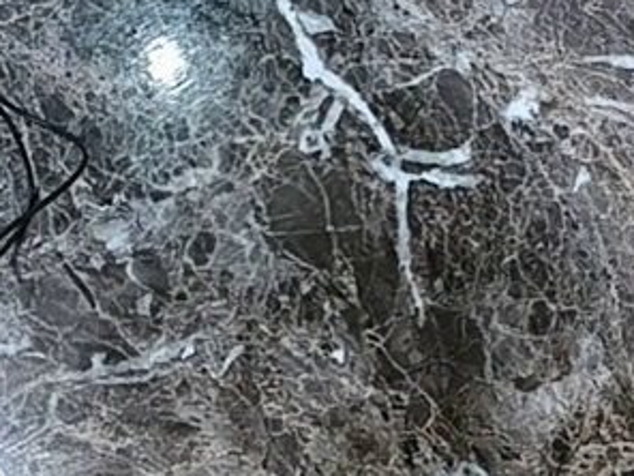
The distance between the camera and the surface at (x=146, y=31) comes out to 0.24 meters.
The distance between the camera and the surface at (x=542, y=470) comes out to 0.21 meters.
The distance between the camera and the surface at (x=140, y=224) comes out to 0.22 meters.
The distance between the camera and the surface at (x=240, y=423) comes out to 0.21 meters.
